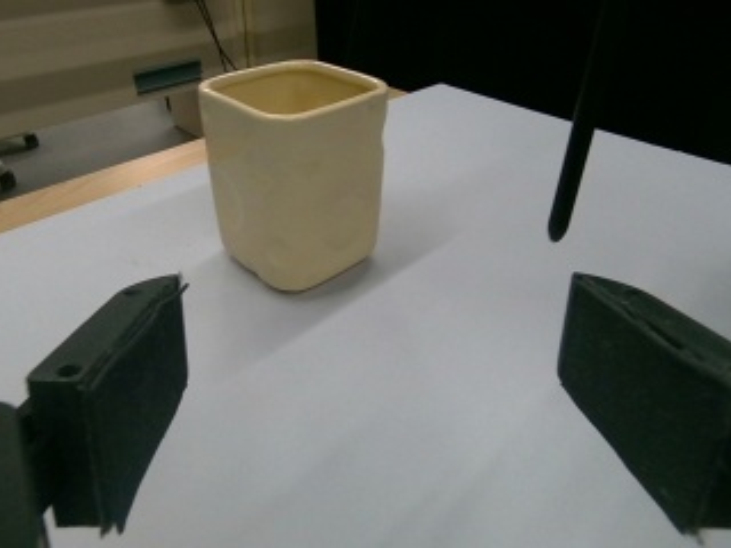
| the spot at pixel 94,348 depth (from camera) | 6.9 centimeters |
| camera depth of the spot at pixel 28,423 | 6.3 centimeters |
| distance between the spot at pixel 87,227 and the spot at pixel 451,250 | 25.7 centimeters |
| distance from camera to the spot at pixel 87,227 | 34.0 centimeters |
